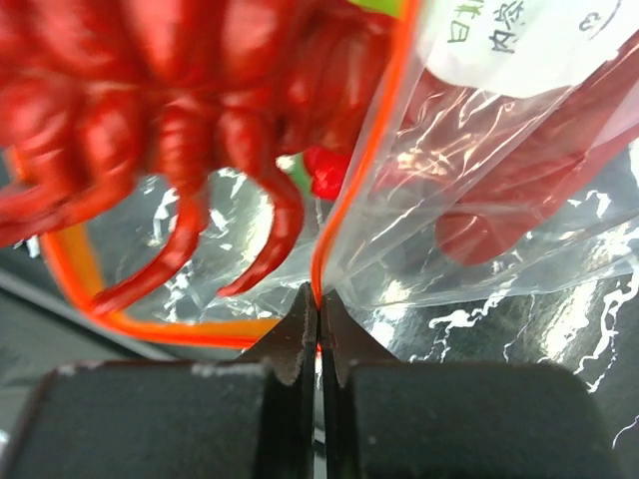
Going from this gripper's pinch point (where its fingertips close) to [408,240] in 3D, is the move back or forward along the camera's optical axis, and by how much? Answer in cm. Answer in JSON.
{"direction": "forward", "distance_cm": 5.3}

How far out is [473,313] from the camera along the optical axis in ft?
0.665

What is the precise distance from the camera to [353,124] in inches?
4.37

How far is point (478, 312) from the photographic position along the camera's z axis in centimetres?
20.2

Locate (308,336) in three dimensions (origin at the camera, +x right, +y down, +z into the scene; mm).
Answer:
(-4, 23, 96)

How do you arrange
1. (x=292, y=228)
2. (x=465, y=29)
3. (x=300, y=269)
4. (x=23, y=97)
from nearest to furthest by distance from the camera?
1. (x=23, y=97)
2. (x=292, y=228)
3. (x=465, y=29)
4. (x=300, y=269)

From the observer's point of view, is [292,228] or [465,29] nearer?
[292,228]

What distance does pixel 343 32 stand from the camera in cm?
9.8

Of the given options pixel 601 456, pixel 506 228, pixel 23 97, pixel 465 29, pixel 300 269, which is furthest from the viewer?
pixel 300 269

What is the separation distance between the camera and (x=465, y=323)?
0.672 feet

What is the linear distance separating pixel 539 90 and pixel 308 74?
4.80 inches

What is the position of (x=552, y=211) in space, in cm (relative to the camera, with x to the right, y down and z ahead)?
(10.8, -1.5, 18.2)

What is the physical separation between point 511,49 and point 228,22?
134 mm

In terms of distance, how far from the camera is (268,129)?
9.9 centimetres

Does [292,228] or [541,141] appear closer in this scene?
[292,228]

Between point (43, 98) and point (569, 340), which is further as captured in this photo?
point (569, 340)

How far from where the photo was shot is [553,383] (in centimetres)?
3.3

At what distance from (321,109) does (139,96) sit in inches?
1.75

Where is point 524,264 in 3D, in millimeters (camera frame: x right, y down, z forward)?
(99, 10, 191)

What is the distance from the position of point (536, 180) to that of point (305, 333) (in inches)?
5.53

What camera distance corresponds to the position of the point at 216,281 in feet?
0.775

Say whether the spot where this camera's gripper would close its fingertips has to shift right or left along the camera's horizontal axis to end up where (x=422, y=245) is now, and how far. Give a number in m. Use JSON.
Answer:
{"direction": "right", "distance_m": 0.053}

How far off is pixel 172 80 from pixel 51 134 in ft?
0.091

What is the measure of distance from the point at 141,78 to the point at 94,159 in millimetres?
21

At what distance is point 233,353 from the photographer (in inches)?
9.72

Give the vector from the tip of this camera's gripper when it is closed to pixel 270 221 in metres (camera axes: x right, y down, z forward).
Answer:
(-0.028, -0.032, 0.070)

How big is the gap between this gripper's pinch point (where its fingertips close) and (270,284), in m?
0.084
